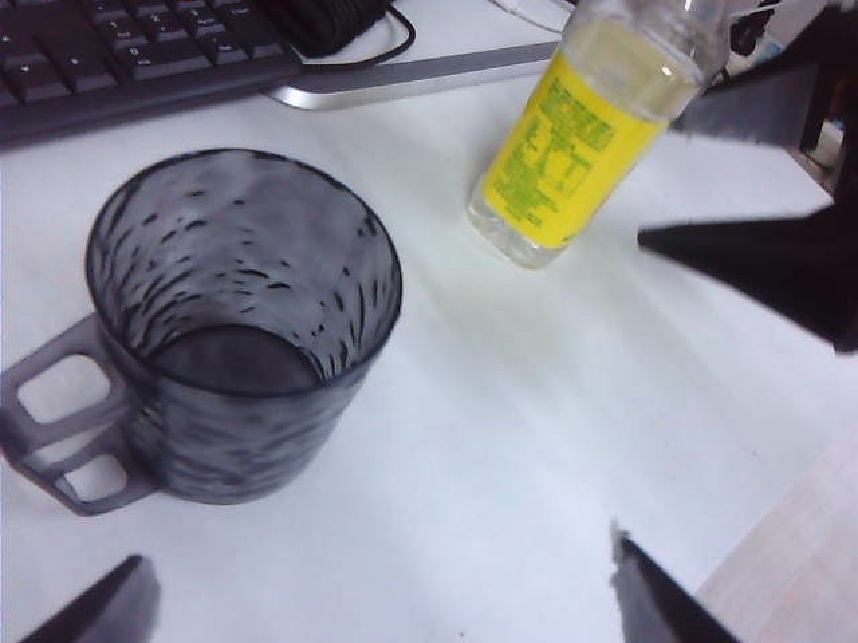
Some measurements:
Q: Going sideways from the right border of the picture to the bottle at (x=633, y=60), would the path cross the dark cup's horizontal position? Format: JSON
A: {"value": "no"}
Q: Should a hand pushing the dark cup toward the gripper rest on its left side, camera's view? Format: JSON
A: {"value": "yes"}
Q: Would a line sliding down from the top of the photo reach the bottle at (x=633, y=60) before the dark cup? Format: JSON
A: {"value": "yes"}
